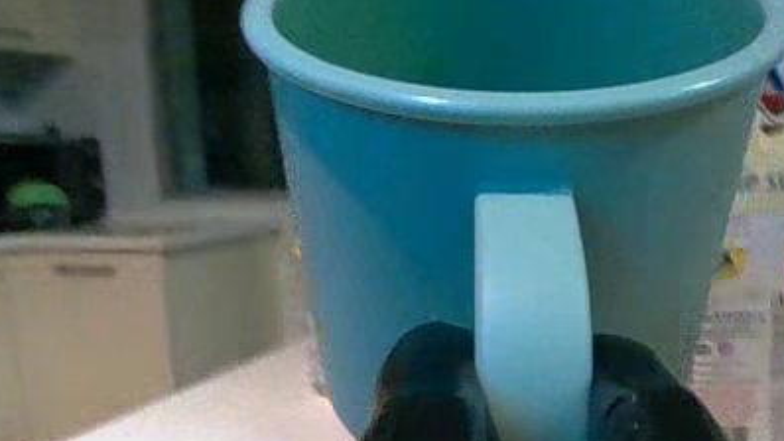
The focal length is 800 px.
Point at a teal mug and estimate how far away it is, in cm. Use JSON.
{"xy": [519, 105], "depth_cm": 9.2}
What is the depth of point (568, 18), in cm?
16.0
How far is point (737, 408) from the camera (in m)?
0.427
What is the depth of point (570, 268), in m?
0.086
